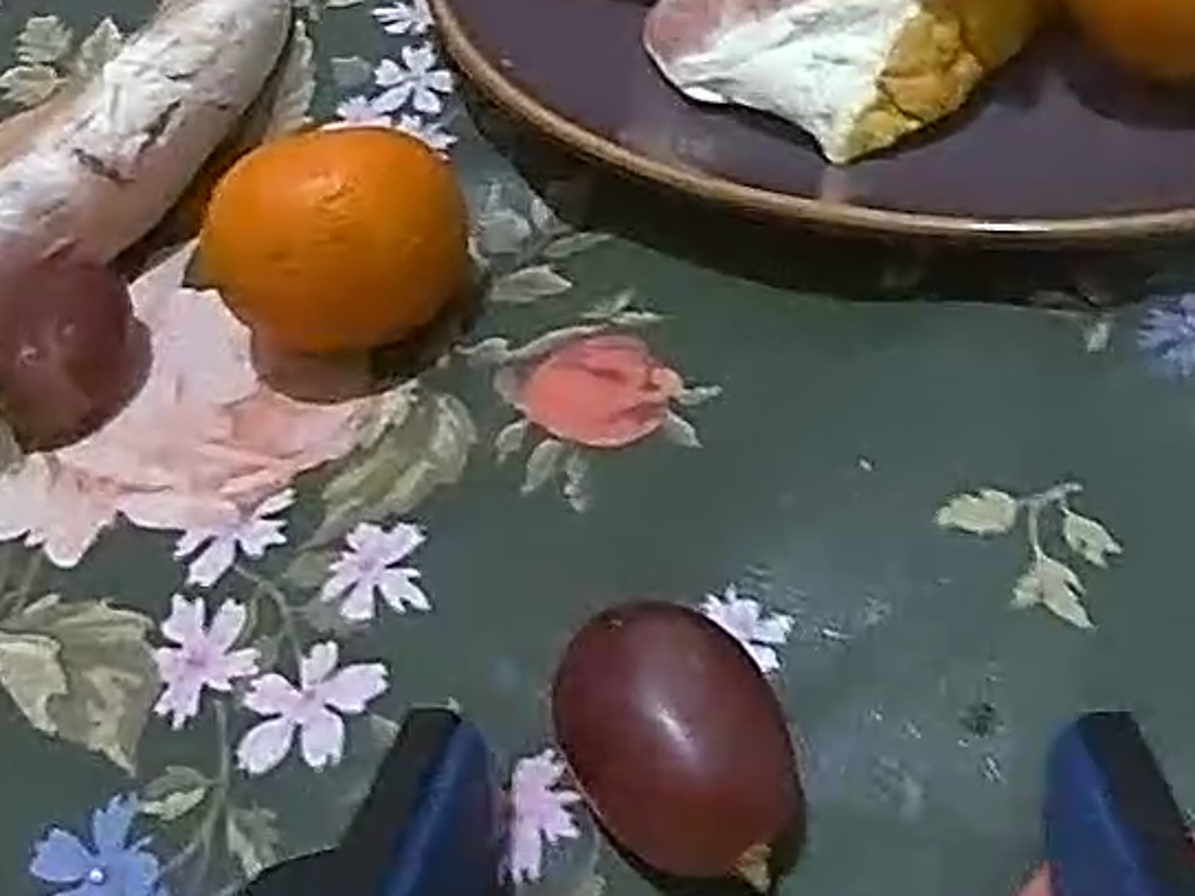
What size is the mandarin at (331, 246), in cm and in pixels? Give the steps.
Real span ≈ 2.8 cm
Opposite edges: (331, 126), (331, 356)
Apparent span = 356 − 126 = 230 px
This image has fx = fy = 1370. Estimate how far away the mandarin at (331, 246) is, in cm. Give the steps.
Depth = focal length × real span / apparent span = 1370 × 2.8 / 230 = 16.7 cm
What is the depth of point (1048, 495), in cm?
14.1
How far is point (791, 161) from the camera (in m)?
0.177
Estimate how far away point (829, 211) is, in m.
0.155
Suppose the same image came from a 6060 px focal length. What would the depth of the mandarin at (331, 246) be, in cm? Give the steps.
Depth = focal length × real span / apparent span = 6060 × 2.8 / 230 = 73.8 cm
